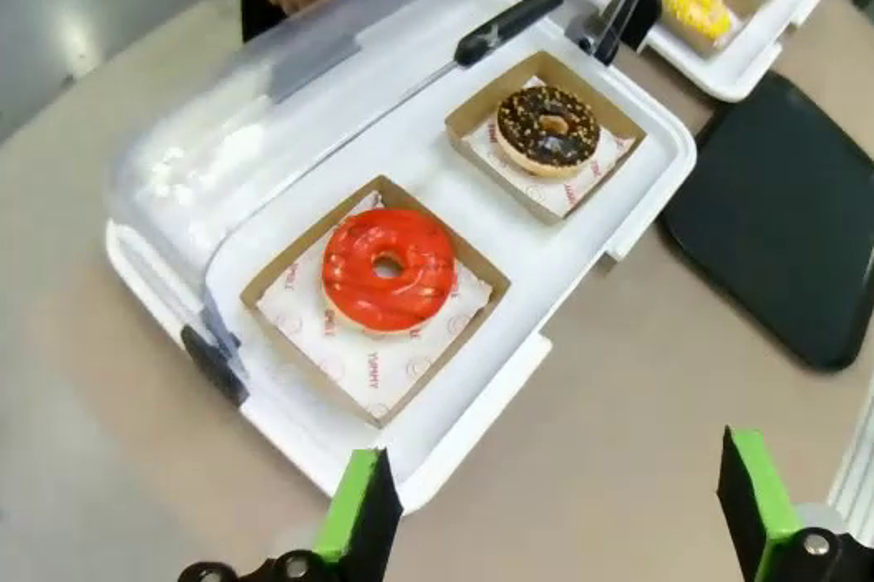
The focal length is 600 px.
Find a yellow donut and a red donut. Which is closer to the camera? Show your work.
Yellow donut: pixel (692, 2), depth: about 65.8 cm
Red donut: pixel (403, 239), depth: about 41.4 cm
Depths: 41.4 < 65.8
Closer: red donut
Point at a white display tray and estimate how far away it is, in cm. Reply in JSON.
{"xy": [544, 259], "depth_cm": 48.0}
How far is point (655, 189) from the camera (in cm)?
53.1
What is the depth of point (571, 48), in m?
0.57
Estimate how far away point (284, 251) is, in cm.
40.6
